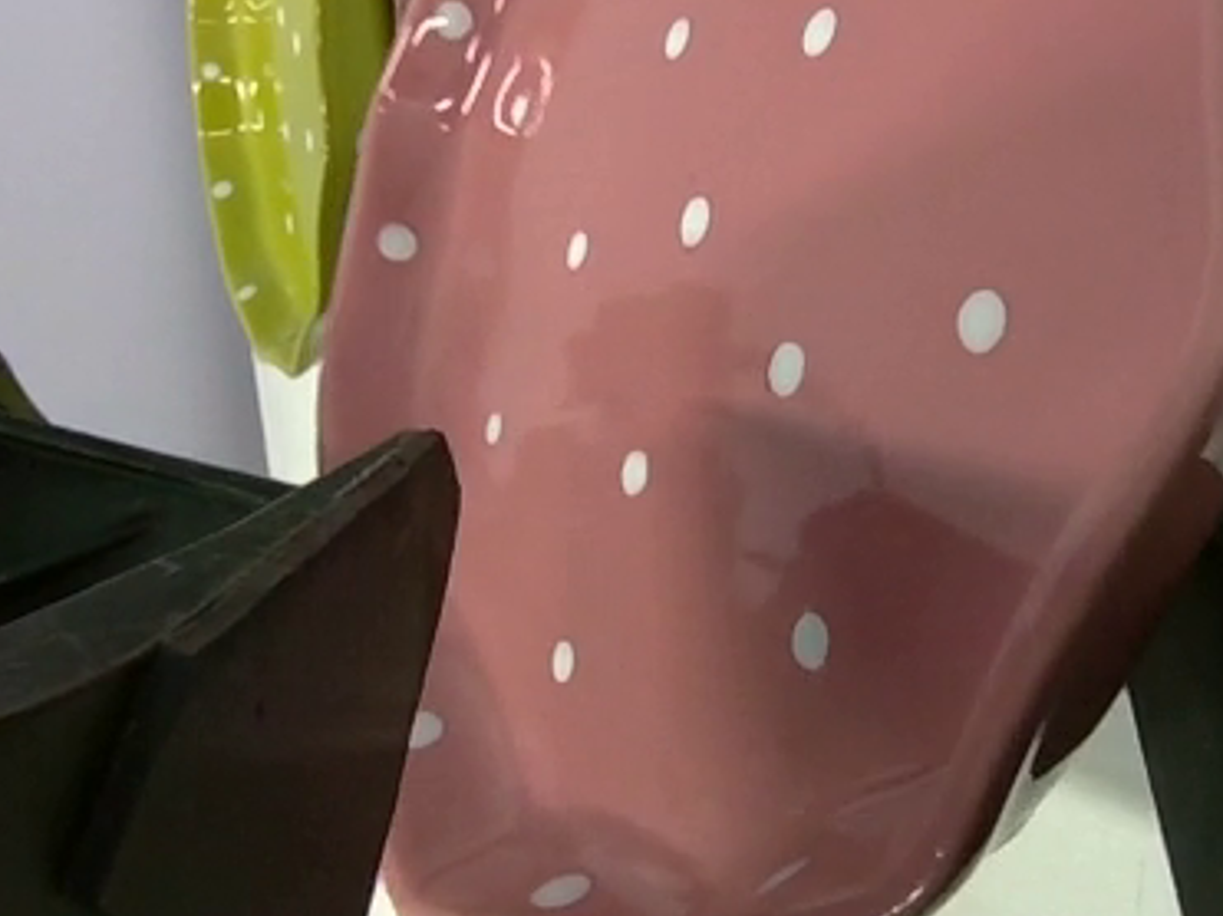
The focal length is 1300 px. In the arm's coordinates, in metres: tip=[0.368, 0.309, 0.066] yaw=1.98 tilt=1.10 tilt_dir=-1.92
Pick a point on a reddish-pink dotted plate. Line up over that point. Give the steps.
Reddish-pink dotted plate: pixel (832, 222)
Spot straight below the gripper: (836, 446)
Offset right in the image ≈ -0.011 m
Offset up in the image ≈ 0.025 m
Image right, in the arm's axes = (cos(yaw), sin(yaw)) = (cos(1.98), sin(1.98)) = (-0.398, 0.917)
Image up, in the arm's axes = (-sin(yaw), cos(yaw)) = (-0.917, -0.398)
Move = offset right × image right + offset up × image up = -0.011 × (-0.398, 0.917) + 0.025 × (-0.917, -0.398) = (-0.019, -0.020) m
Goal = tip + move = (0.368, 0.309) + (-0.019, -0.020) = (0.349, 0.289) m
Distance to move = √((-0.019)² + (-0.020)²) = 0.028 m
Lined up before the move (within 0.02 m)? 0.028 ≥ 0.02, so no
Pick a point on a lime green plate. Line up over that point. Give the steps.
Lime green plate: pixel (262, 31)
Spot straight below the gripper: (836, 446)
Offset right in the image ≈ -0.364 m
Offset up in the image ≈ 0.050 m
Image right, in the arm's axes = (cos(yaw), sin(yaw)) = (cos(1.98), sin(1.98)) = (-0.398, 0.917)
Image up, in the arm's axes = (-sin(yaw), cos(yaw)) = (-0.917, -0.398)
Move = offset right × image right + offset up × image up = -0.364 × (-0.398, 0.917) + 0.050 × (-0.917, -0.398) = (0.099, -0.354) m
Goal = tip + move = (0.368, 0.309) + (0.099, -0.354) = (0.467, -0.045) m
Distance to move = √(0.099² + (-0.354)²) = 0.368 m
Lined up before the move (within 0.02 m)? 0.368 ≥ 0.02, so no
